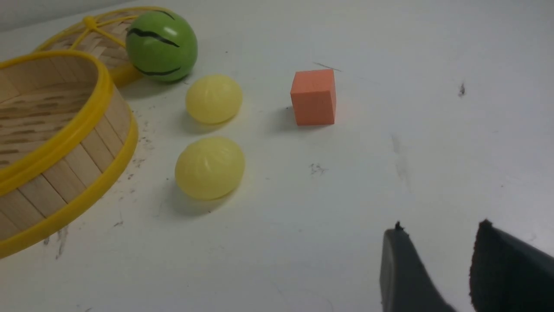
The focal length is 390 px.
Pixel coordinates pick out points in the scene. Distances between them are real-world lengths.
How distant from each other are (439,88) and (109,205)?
0.30m

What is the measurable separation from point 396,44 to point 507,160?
0.19 m

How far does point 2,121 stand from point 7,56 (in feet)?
0.92

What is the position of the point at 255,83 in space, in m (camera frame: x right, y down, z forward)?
(-0.032, -0.086, 0.423)

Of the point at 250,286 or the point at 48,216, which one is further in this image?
the point at 48,216

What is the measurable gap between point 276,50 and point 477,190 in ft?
0.94

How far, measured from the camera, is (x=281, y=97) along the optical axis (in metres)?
0.39

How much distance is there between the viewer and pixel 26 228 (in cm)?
30.3

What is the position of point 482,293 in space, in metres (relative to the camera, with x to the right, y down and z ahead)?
(0.052, 0.034, 0.103)

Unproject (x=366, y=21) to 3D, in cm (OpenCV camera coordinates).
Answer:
(9.9, -17.3, 47.9)

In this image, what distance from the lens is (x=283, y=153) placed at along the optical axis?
33.3cm

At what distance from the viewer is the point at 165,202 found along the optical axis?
0.32 meters

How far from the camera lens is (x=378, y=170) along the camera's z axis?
0.30 metres

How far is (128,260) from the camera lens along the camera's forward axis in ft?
0.93

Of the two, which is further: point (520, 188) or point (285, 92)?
point (285, 92)

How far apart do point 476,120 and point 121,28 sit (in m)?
0.44

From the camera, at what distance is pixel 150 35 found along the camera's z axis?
15.96 inches

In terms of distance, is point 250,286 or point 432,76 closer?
point 250,286

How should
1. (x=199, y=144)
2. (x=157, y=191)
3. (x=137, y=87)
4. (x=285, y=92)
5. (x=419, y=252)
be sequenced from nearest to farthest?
1. (x=419, y=252)
2. (x=199, y=144)
3. (x=157, y=191)
4. (x=285, y=92)
5. (x=137, y=87)

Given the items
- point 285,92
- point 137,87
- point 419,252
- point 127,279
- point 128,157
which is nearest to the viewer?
point 419,252

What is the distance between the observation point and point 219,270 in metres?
0.26

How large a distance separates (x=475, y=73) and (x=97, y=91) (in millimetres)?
336

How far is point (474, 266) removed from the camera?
10.9 centimetres
